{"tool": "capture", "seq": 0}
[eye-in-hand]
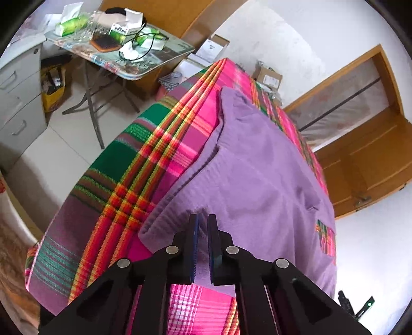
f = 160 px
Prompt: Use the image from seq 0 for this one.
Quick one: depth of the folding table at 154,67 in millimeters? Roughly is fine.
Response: 407 mm

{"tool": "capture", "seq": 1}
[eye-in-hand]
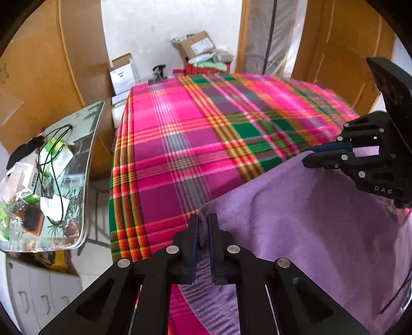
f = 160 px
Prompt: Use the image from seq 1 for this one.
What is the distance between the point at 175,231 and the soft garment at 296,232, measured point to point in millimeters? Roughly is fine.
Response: 115 mm

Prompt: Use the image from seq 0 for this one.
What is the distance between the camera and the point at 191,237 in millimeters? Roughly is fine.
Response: 93 mm

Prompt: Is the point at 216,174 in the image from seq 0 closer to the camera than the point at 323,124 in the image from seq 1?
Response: yes

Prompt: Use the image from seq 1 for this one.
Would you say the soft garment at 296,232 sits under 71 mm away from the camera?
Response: no

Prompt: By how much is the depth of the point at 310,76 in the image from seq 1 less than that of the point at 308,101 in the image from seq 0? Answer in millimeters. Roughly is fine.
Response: 224 mm

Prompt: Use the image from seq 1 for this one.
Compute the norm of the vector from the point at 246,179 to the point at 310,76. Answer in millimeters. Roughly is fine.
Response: 1736 mm

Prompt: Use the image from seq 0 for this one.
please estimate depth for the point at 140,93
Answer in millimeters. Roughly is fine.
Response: 1020 mm

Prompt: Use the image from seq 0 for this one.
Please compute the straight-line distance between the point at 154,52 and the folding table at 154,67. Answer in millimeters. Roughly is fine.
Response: 125 mm

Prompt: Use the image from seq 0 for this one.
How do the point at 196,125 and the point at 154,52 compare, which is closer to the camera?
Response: the point at 196,125

